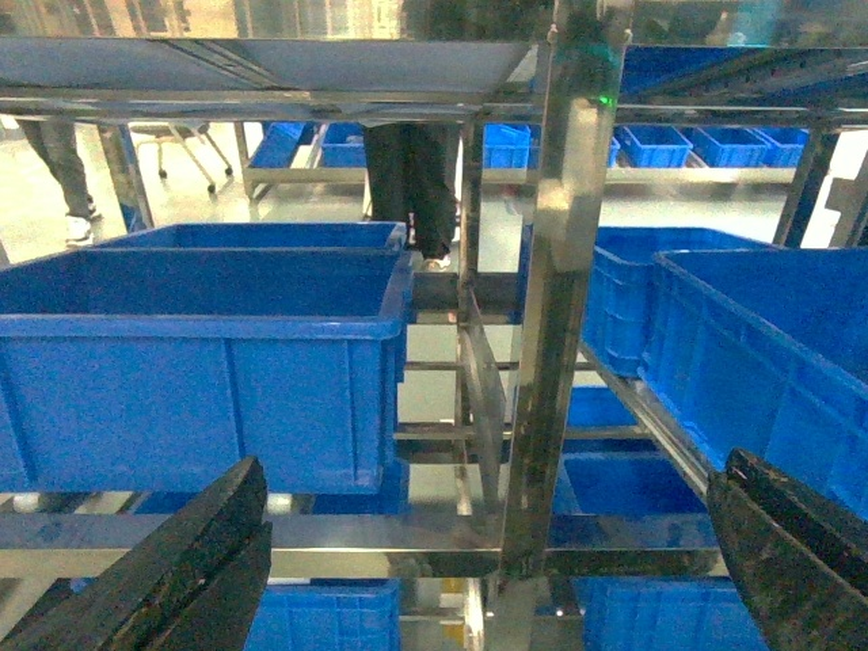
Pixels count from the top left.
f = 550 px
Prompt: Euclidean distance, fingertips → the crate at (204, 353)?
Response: approx. 40.4 cm

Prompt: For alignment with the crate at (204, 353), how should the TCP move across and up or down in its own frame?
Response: 20.6 cm left, then 16.6 cm down

